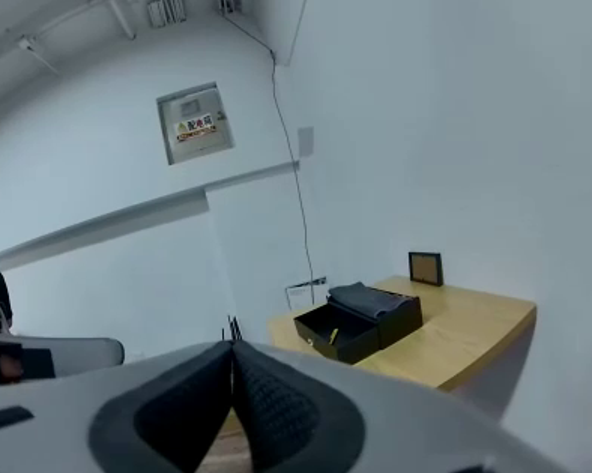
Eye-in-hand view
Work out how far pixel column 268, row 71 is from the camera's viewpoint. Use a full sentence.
Relative to the camera, pixel column 268, row 71 sits at a depth of 145 cm.

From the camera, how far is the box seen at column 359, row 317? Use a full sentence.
Seen from the camera, the box seen at column 359, row 317 lies at a depth of 57 cm.

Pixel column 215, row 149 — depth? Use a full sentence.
Pixel column 215, row 149 has a depth from the camera of 140 cm.

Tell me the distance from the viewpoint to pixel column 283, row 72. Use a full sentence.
In camera coordinates, pixel column 283, row 72 has a depth of 139 cm.

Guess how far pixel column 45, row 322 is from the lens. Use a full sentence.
The distance between the lens and pixel column 45, row 322 is 107 cm.

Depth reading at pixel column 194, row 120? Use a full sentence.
The z-distance from the camera to pixel column 194, row 120 is 137 cm.

